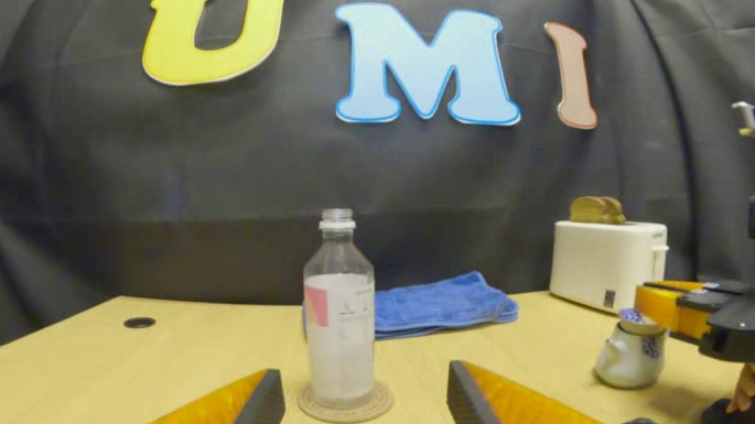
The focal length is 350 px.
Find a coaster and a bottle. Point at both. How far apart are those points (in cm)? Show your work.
Coaster: at (331, 414), depth ≈ 30.6 cm
Bottle: at (340, 285), depth ≈ 29.5 cm
Gap in the image plane ≈ 16.1 cm
Depth gap = 30.6 - 29.5 = 1.1 cm
Distance = √(gap in the image plane² + depth gap²) = √(16.1² + 1.1²) = 16.1 cm
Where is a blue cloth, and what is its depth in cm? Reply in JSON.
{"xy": [457, 302], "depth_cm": 58.9}
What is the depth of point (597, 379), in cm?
30.9
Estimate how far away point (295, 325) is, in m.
0.578
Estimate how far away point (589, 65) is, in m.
0.664
